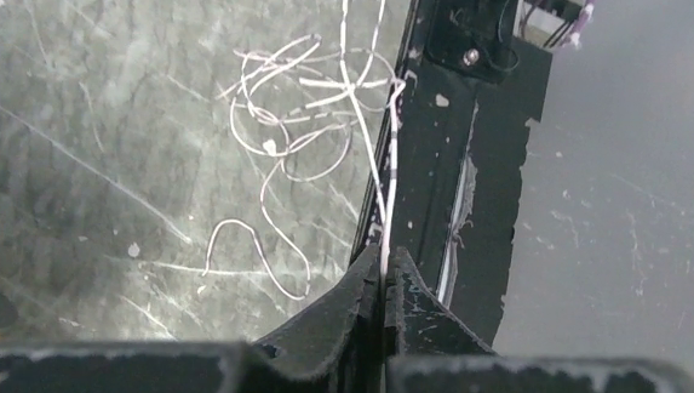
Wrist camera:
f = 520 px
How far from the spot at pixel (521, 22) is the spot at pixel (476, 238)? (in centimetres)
19.0 cm or so.

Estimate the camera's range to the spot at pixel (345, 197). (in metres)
I'd estimate 0.374 m.

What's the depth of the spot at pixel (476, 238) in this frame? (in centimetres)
Around 38.8 cm.

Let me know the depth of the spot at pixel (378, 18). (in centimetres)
Somewhere near 40.2 cm.

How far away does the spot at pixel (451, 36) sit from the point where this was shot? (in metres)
It's 0.404 m away.

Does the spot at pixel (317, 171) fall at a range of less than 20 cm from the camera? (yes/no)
No

